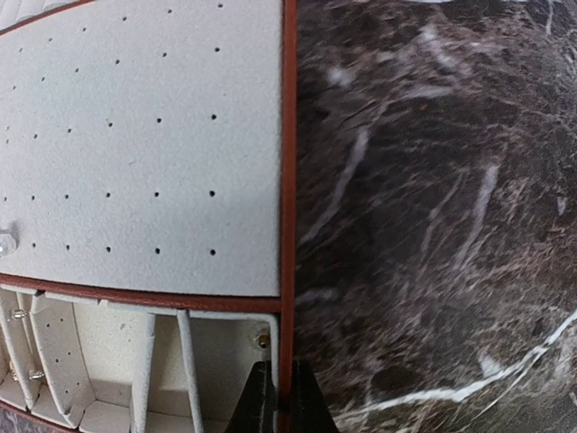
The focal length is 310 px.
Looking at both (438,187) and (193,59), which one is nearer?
(193,59)

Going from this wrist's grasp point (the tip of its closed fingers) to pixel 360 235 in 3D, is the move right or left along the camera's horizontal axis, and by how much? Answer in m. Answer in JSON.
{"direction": "right", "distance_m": 0.025}

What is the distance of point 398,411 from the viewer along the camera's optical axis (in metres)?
0.10

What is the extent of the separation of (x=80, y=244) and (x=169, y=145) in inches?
1.55

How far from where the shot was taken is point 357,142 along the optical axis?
0.10 meters

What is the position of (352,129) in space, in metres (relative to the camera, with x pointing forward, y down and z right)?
(0.094, -0.028, 0.023)

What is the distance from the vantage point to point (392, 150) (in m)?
0.10

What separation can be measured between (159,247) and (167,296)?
0.01 m

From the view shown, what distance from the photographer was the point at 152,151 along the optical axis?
0.08 metres

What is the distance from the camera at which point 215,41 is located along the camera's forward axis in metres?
0.07

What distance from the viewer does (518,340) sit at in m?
0.10

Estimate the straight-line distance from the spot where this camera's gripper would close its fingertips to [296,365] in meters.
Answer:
0.01

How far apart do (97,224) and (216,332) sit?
5.2 cm

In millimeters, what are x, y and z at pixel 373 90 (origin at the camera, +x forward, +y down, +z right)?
(94, -42, 31)

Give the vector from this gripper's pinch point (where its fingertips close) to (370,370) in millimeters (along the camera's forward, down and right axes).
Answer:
(5, 3, 32)

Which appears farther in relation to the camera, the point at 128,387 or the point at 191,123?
the point at 128,387

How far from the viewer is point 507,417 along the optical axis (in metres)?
0.10

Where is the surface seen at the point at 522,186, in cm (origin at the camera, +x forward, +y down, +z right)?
(9.5, -1.2, 9.5)

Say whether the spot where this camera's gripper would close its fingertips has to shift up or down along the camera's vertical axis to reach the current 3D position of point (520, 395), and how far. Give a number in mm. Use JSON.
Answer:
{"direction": "down", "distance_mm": 34}

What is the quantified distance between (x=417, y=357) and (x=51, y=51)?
169mm

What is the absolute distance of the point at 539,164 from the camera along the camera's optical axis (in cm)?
9.5

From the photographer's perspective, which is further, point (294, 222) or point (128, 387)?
point (128, 387)

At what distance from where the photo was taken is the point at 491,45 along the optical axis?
92 mm

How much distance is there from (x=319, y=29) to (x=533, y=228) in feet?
0.37

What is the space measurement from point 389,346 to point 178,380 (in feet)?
0.26
